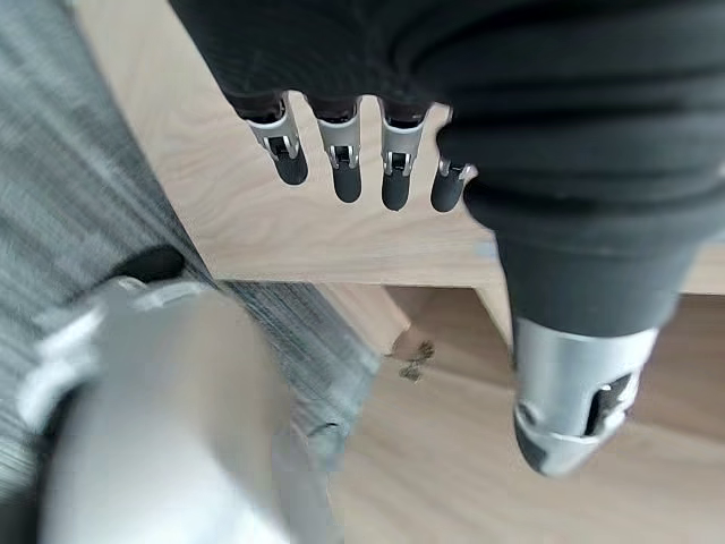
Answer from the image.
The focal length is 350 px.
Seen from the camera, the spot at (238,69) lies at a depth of 2.8 inches.
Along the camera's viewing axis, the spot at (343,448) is 31.7 inches out.
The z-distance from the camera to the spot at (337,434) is 33.2 inches.
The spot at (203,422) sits 7.6 inches from the camera.
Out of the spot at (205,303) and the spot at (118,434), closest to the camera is the spot at (118,434).
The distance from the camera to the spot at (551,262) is 2.2 inches.
